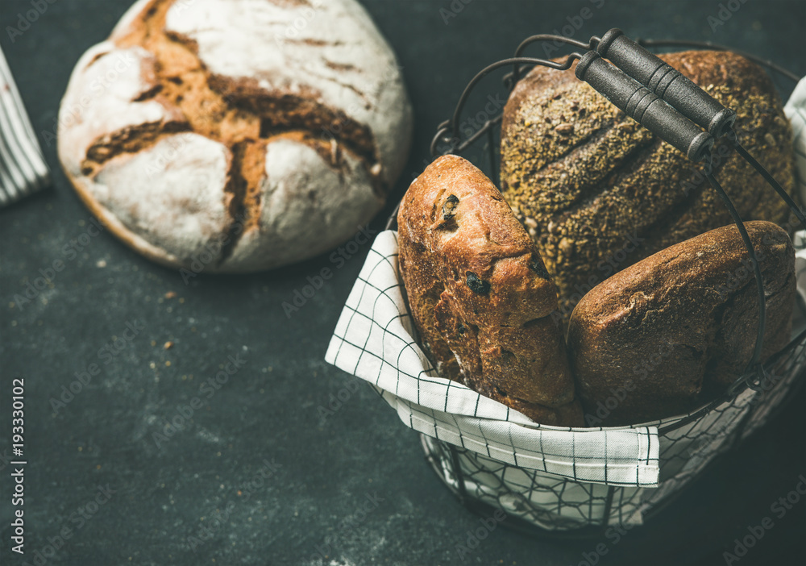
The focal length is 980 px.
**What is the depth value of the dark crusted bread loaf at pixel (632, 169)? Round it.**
Around 22 inches.

